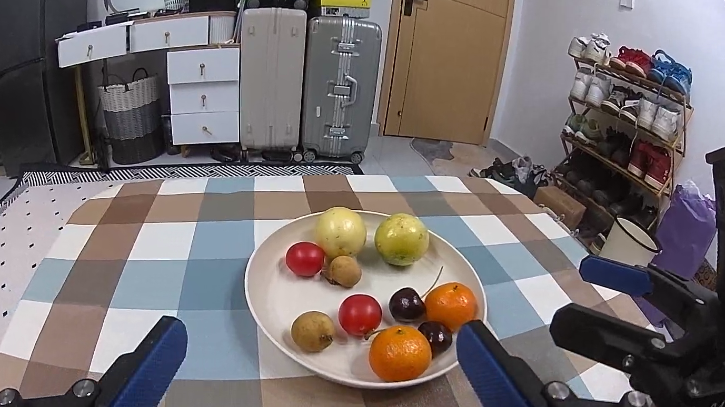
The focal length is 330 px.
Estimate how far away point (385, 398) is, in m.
0.220
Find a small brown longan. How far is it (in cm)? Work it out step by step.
Pixel: (343, 270)
Endpoints: (325, 265), (361, 276)
Apparent span = sqrt((361 - 325)^2 + (276 - 265)^2) = 38 px
Physical span ≈ 3.7 cm
Distance from the camera = focal length * physical span / apparent span = 330 * 3.7 / 38 = 32.1 cm
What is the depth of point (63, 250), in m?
0.312
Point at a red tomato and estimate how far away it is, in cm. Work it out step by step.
Pixel: (304, 258)
Endpoints: (284, 259), (325, 259)
Apparent span = 325 - 284 = 41 px
Physical span ≈ 4.0 cm
Distance from the camera = focal length * physical span / apparent span = 330 * 4.0 / 41 = 32.2 cm
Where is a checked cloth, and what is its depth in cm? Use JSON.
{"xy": [145, 265], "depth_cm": 31.5}
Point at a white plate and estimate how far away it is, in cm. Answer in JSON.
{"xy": [271, 301], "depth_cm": 28.7}
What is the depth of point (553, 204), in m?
1.429
